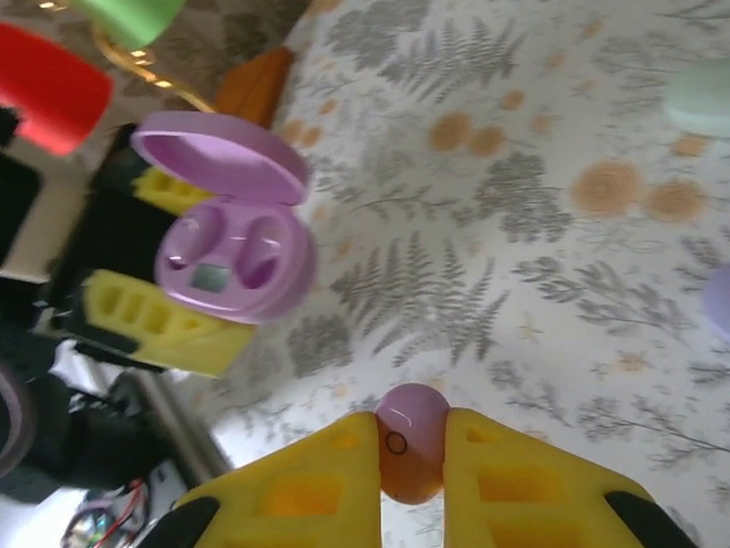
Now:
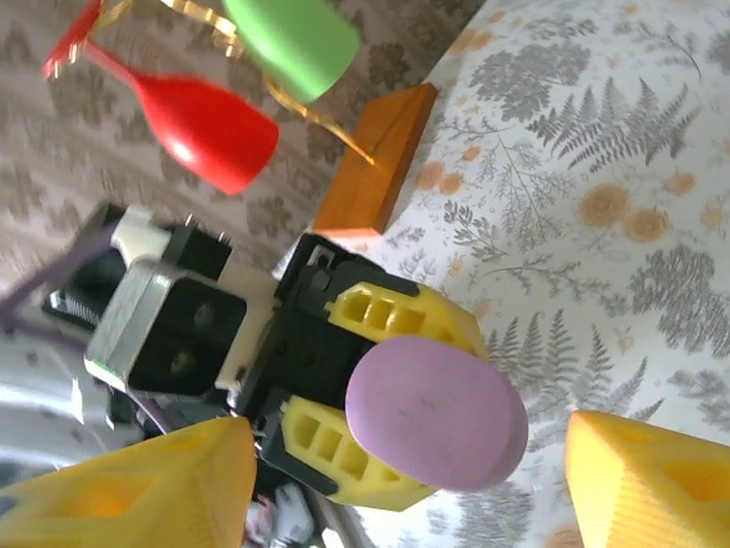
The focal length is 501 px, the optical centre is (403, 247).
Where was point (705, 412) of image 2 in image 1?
[545, 290]
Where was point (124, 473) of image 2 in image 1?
on the gripper
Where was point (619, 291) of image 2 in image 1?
[466, 203]
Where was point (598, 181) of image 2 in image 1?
[444, 110]
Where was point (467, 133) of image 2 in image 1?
[324, 89]
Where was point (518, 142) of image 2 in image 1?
[371, 89]
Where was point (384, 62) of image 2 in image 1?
[240, 33]
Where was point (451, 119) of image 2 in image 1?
[308, 79]
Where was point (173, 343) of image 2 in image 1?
moved
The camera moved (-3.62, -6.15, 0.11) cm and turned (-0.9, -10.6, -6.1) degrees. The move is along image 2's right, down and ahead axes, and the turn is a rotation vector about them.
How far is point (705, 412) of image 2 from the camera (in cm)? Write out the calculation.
Same point in image 1: (545, 290)
Lens distortion: small
With the camera's turn undone = (545, 290) rotated by (0.9, 10.6, 6.1) degrees = (646, 306)
Disparity in y = 306 - 412 = -106 px
Pixels from centre = 306 - 247 = 59 px
Depth = (focal length * move down - pixels from centre * move ahead) / disparity = (501 * (-6.15) - 59 * 0.11) / (-106) = (-3081.15 - 6.49) / (-106) = -3087.64 / (-106) = 29.1 cm
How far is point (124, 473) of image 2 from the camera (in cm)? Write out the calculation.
Same point in image 1: it moves with the camera, so can't triangulate
Estimated depth ~ 7.1 cm
